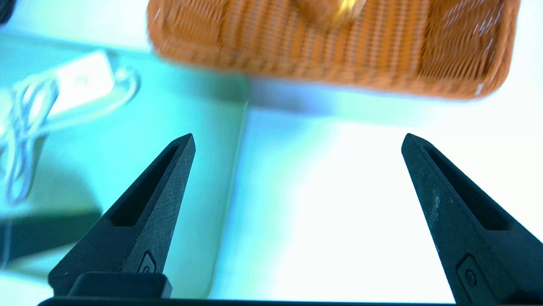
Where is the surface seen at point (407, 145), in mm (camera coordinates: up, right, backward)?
(4, 56, -114)

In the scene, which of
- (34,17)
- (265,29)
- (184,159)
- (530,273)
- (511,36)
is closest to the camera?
(530,273)

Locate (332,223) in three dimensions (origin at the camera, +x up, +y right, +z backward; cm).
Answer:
(-7.2, 6.2, -28.7)

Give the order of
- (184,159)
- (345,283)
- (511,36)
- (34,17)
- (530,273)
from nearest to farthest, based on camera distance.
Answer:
(530,273) → (184,159) → (511,36) → (345,283) → (34,17)

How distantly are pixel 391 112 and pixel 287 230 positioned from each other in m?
0.168

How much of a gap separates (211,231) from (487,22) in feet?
1.029

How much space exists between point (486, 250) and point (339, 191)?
0.734 ft

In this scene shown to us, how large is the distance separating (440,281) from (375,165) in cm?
13.2

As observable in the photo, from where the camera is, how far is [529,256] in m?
0.065

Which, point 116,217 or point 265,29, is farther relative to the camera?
point 265,29

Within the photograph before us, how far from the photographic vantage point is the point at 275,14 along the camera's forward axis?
12.08 inches

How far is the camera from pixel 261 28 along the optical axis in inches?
12.06

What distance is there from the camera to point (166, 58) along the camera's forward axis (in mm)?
231

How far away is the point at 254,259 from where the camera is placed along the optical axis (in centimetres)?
28.9

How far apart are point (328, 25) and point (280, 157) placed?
150 mm

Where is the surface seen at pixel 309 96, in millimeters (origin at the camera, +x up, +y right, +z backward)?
(64, 39, -302)

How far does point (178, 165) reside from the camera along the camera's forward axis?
0.100 meters

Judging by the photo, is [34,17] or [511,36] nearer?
[511,36]

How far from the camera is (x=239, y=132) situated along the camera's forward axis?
0.989ft

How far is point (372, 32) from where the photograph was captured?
0.974 feet

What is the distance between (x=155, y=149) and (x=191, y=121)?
0.051 m

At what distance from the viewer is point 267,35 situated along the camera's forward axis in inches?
12.01

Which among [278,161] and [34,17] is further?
[34,17]
